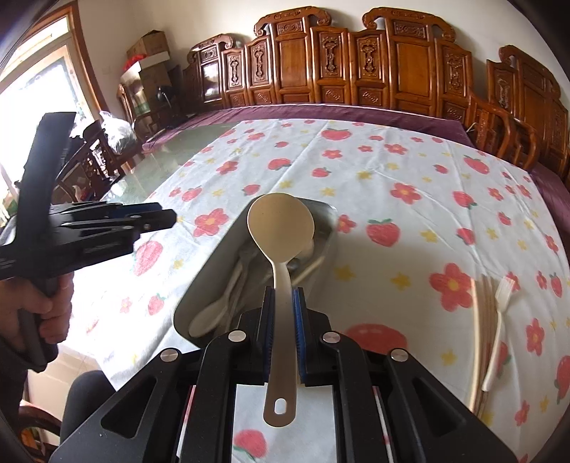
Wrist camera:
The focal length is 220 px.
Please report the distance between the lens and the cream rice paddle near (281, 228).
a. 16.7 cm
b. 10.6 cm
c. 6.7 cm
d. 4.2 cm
a
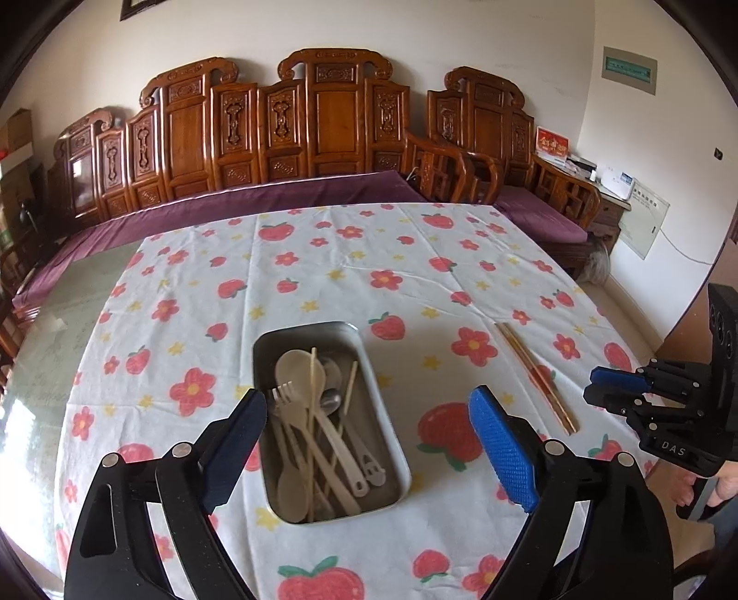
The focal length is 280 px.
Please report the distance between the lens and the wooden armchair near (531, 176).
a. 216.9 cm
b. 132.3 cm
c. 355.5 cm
b
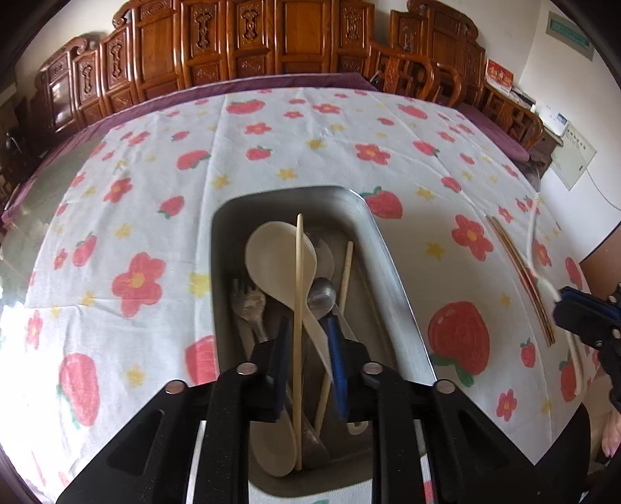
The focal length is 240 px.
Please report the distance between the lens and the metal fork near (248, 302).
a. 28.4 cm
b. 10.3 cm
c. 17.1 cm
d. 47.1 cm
c
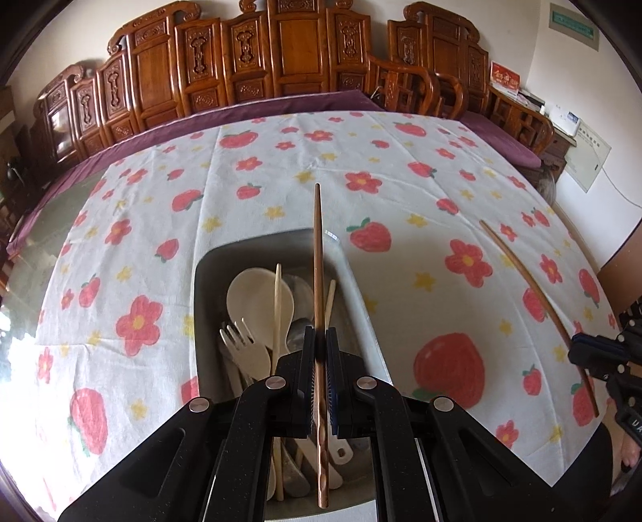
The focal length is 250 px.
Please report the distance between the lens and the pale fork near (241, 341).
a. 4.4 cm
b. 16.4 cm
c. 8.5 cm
b
